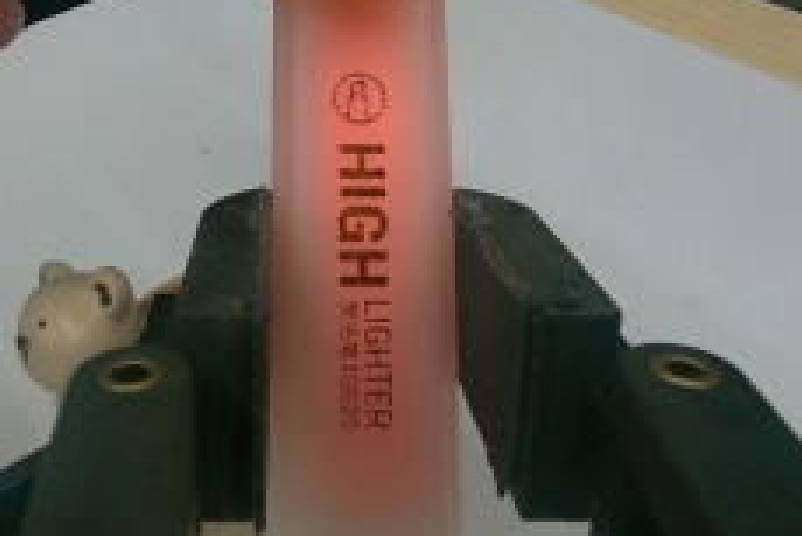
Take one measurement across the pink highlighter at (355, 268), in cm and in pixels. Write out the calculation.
Actual size ≈ 2.0 cm
Edges: (274, 268), (453, 268)
Size in the image = 453 - 274 = 179 px
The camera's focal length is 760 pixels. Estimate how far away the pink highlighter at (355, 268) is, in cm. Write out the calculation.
Distance from the camera = focal length · actual size / size in the image = 760 · 2.0 / 179 = 8.5 cm
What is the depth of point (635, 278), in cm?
26.9
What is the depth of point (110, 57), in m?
0.426
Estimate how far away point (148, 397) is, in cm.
6.6
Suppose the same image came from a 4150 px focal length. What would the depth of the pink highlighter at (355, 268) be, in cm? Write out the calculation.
Distance from the camera = focal length · actual size / size in the image = 4150 · 2.0 / 179 = 46.4 cm
